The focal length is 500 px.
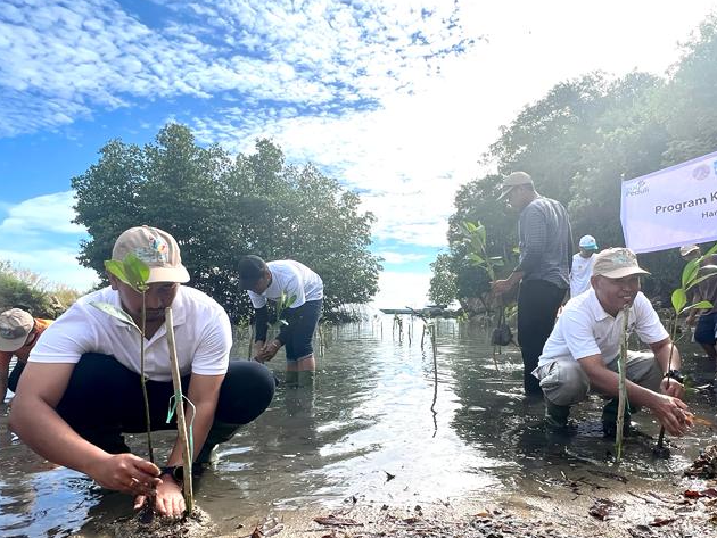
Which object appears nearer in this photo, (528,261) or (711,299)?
(528,261)

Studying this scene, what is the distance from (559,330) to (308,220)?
2384cm

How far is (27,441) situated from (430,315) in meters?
4.10

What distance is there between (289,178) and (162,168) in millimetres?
6204

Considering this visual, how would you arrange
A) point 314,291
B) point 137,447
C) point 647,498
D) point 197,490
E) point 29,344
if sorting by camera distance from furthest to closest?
point 314,291 > point 29,344 > point 137,447 > point 197,490 > point 647,498

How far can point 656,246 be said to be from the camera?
753cm

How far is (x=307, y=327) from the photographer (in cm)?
588

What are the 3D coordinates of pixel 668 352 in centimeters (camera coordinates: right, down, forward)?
(195, 53, 297)

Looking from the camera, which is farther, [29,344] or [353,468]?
[29,344]

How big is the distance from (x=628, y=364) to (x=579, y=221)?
617 inches

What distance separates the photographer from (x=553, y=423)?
3426 millimetres

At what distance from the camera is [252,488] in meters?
2.46

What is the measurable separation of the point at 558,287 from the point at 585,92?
24.2m

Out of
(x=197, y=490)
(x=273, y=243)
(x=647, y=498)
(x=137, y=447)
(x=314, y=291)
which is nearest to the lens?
(x=647, y=498)

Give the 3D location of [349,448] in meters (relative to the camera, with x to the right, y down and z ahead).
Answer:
(-0.05, 1.17, 3.14)

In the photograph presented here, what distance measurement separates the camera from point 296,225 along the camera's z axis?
26.6 metres

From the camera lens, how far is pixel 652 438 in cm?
301

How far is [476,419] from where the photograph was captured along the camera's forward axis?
3.81 metres

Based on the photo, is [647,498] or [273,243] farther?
[273,243]

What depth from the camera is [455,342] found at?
13849 mm

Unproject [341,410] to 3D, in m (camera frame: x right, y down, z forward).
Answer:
(-0.14, 1.30, 4.47)

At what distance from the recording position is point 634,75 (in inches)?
916

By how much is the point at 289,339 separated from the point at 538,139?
923 inches
